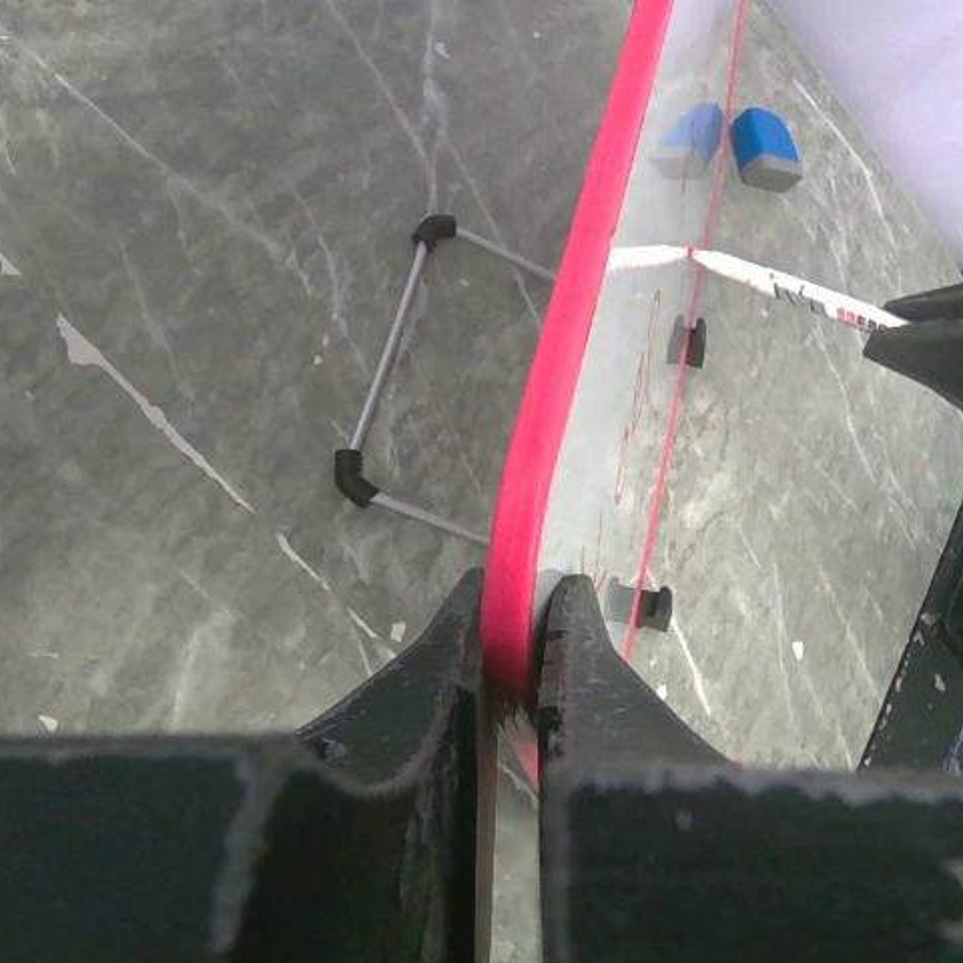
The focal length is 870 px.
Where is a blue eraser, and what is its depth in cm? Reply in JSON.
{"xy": [763, 145], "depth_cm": 57.8}
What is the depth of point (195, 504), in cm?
32.4
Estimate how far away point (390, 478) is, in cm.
37.2
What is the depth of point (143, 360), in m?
0.327
